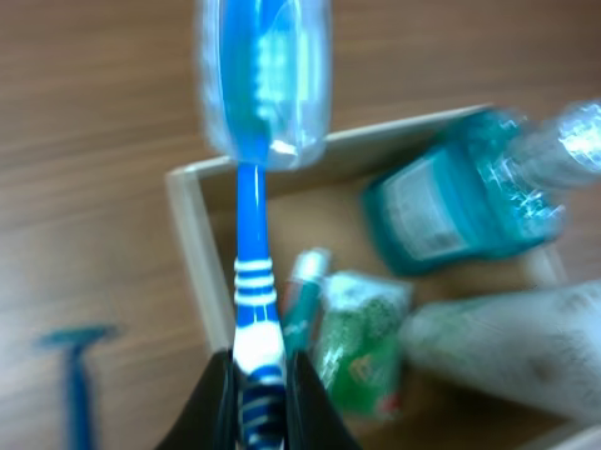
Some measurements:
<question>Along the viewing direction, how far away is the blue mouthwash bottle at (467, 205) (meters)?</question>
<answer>The depth is 0.214m.</answer>
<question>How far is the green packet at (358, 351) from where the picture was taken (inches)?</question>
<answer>10.6in or so.</answer>
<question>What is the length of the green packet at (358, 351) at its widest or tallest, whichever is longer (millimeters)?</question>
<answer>About 92mm.</answer>
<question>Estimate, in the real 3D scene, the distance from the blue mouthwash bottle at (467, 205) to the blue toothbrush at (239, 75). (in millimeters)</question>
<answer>Estimated: 164mm.</answer>
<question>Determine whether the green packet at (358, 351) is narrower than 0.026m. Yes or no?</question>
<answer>no</answer>
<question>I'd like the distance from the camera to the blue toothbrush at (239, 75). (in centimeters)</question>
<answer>That's 9.8cm.</answer>
